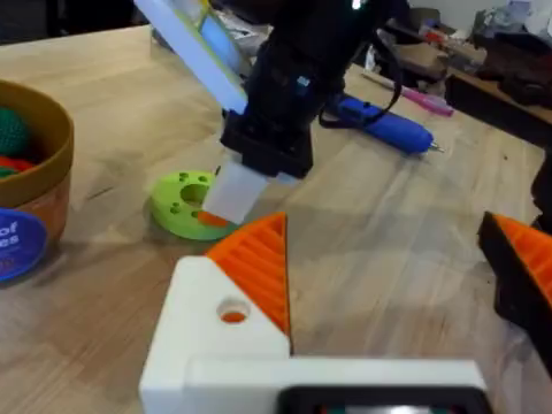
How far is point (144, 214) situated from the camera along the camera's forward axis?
0.40 meters

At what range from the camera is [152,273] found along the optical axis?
13.57 inches

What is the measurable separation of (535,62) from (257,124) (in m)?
2.10

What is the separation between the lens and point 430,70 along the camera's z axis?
1.53 metres

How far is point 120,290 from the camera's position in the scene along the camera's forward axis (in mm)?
324

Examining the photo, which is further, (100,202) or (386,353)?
(100,202)

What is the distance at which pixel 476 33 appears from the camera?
1.96 meters

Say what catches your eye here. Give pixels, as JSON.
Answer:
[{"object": "screwdriver", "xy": [388, 124]}, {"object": "lime-green ring", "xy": [181, 200]}]

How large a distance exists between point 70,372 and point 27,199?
11.2 cm

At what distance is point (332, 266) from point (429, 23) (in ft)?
6.79

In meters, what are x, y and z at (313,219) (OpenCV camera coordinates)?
(0.042, 0.013, 0.462)

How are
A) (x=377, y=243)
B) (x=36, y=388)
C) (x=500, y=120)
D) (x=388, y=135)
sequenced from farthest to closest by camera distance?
(x=500, y=120) → (x=388, y=135) → (x=377, y=243) → (x=36, y=388)

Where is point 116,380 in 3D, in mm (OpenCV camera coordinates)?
(-102, 111, 270)

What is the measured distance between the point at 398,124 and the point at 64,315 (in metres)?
0.52

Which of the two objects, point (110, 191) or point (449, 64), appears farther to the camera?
point (449, 64)

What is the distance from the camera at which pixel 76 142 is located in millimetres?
456

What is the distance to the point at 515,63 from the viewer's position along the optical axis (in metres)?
1.93

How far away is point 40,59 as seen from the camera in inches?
22.80
